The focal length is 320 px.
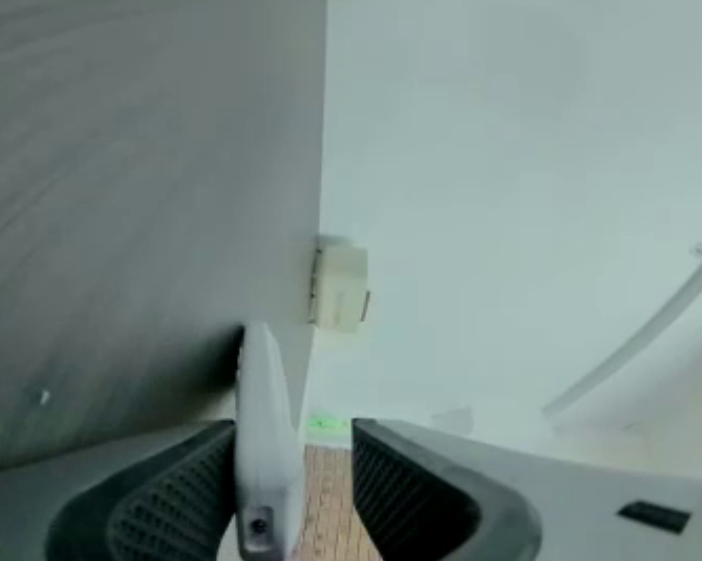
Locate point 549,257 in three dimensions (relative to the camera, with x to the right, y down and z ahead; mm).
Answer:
(576, -63, 873)

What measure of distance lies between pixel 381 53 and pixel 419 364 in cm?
111.2

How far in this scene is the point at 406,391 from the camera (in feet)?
4.851

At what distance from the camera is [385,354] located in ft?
4.051

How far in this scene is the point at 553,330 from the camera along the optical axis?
3.725 feet

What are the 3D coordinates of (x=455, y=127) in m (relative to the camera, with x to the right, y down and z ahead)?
(0.223, -0.314, 0.620)

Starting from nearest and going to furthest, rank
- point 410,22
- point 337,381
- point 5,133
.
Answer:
point 5,133 → point 410,22 → point 337,381

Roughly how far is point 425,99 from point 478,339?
88.5cm

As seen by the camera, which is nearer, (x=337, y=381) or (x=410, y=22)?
(x=410, y=22)

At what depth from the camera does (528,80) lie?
1.765 feet

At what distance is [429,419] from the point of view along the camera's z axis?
5.713ft

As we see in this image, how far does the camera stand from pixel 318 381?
4.610 feet

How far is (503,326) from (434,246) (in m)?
0.488

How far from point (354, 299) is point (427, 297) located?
33.3cm

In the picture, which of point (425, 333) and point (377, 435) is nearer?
point (377, 435)

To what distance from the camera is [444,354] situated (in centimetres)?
124.2

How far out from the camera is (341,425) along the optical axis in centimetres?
160.7

